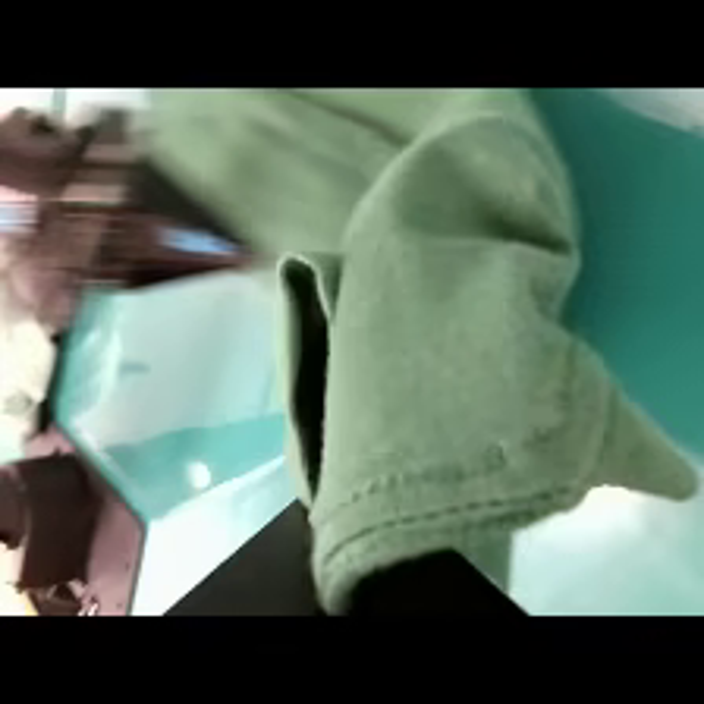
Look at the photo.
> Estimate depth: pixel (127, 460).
70 centimetres, roughly.
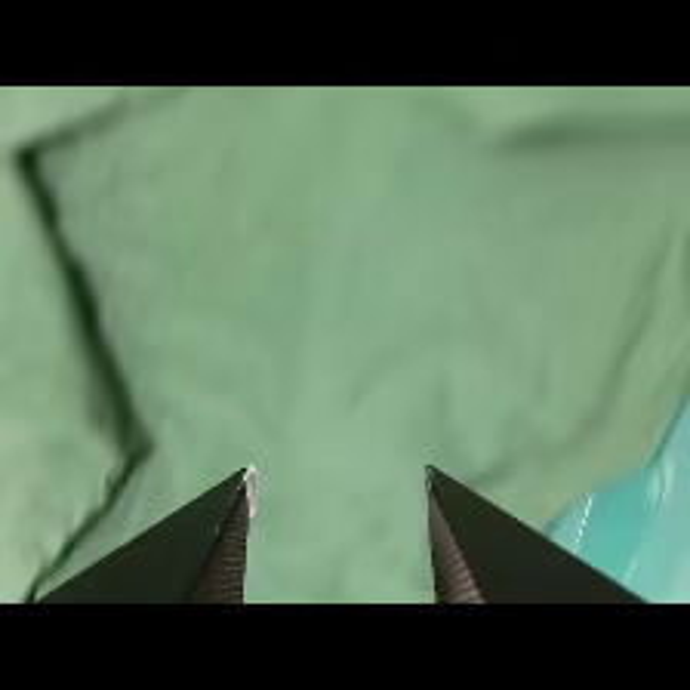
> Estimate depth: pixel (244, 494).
16 centimetres, roughly.
